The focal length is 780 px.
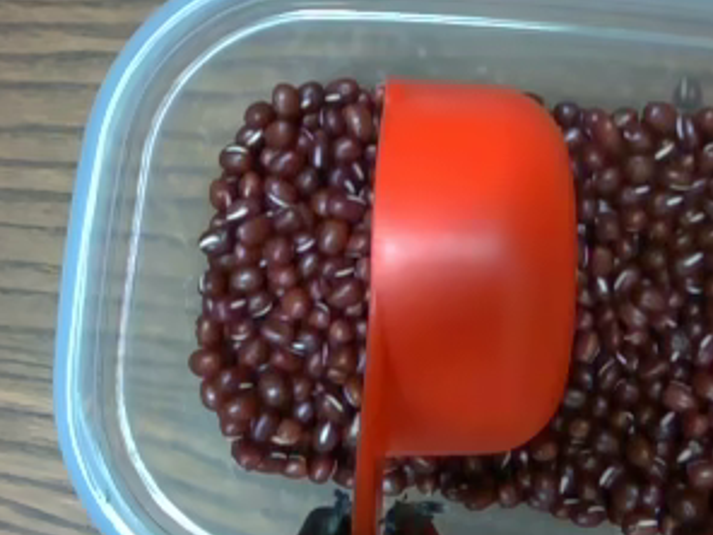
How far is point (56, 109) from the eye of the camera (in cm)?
21.6

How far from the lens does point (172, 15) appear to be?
13.2 centimetres

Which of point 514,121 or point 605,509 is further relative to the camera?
point 605,509

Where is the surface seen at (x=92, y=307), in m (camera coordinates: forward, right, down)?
(0.135, -0.045, 0.007)

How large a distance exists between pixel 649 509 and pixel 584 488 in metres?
0.014

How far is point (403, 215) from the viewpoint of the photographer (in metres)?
0.110

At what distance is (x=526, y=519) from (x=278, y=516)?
0.063 meters

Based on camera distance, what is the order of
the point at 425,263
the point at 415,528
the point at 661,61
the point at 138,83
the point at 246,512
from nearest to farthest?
the point at 415,528 < the point at 425,263 < the point at 138,83 < the point at 661,61 < the point at 246,512

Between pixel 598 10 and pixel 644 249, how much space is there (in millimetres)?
59

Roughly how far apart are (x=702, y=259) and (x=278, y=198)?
0.297ft

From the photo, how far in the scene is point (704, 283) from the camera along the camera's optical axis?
0.164 metres

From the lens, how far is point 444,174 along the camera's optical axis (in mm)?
112

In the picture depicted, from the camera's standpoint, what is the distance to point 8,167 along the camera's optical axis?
217 mm

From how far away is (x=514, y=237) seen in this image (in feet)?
0.360

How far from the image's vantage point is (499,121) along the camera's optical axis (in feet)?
0.388

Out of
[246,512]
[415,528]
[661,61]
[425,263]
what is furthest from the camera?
[246,512]

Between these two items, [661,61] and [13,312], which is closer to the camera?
[661,61]

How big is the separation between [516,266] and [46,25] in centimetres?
16.6

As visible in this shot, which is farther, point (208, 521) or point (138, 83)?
point (208, 521)

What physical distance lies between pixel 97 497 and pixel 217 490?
0.246 ft

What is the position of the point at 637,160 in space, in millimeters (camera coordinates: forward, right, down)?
(162, 59, -23)

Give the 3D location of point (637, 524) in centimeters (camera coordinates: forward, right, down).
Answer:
(15.9, 5.8, 5.3)

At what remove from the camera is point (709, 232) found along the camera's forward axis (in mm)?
161
